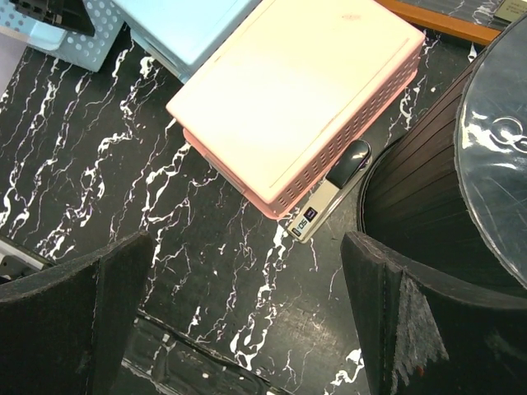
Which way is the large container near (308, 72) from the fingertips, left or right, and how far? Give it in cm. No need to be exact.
7 centimetres to the right, approximately.
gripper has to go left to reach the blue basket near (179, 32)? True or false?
True
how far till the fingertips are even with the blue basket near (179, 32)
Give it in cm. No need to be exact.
37 centimetres forward.
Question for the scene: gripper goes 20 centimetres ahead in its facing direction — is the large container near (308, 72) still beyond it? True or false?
True
